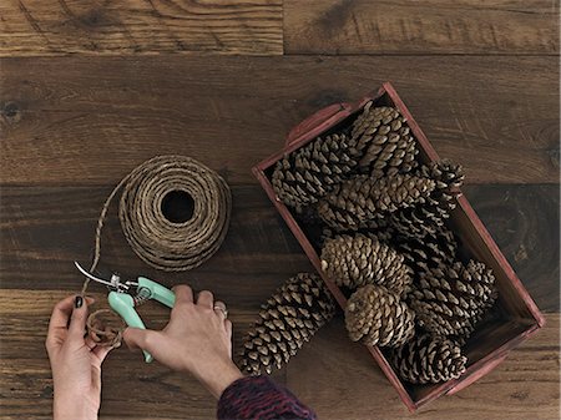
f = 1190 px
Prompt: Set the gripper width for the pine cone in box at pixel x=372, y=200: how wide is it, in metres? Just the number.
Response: 0.060

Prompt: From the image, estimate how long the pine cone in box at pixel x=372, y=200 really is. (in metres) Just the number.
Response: 0.153

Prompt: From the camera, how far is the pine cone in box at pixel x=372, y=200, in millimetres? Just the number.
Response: 1515

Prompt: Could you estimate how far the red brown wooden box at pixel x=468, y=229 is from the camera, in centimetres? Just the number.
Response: 156.5

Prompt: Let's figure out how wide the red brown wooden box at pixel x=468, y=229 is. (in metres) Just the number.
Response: 0.211

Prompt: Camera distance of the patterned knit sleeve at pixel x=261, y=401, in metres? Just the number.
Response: 1.410

